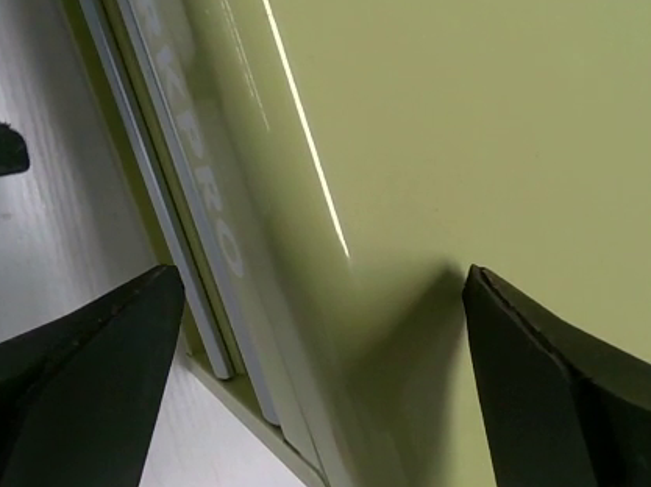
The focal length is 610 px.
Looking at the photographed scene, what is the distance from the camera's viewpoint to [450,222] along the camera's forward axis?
0.149 meters

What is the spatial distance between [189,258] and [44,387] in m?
0.172

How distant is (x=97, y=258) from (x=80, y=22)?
0.373 ft

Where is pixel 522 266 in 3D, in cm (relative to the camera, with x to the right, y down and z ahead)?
(5.2, 0.6, 15.9)

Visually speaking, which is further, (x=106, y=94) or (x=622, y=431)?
(x=106, y=94)

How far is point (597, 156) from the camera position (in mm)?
170

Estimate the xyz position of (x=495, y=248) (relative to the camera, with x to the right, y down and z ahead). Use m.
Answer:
(0.044, 0.001, 0.155)

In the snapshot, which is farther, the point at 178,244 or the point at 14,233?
the point at 14,233

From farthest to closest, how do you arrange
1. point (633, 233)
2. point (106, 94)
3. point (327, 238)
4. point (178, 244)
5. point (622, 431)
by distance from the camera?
point (106, 94) > point (178, 244) > point (633, 233) > point (327, 238) > point (622, 431)

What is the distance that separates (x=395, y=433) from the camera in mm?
147

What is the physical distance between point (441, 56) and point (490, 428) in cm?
8.6

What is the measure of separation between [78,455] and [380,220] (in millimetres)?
77

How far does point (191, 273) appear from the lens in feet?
0.836

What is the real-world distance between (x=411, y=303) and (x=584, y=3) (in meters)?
0.099

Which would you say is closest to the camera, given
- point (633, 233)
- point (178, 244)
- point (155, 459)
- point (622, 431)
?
point (622, 431)

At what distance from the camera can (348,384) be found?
144mm

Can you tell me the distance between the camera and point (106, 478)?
10.6cm

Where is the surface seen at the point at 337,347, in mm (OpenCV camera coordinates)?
(3, 24, 142)

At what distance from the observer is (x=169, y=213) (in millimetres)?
250

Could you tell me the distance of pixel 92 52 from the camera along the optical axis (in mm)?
286

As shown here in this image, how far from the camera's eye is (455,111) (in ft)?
0.485

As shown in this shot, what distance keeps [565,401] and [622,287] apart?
0.109 metres

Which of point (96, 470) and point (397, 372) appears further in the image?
point (397, 372)
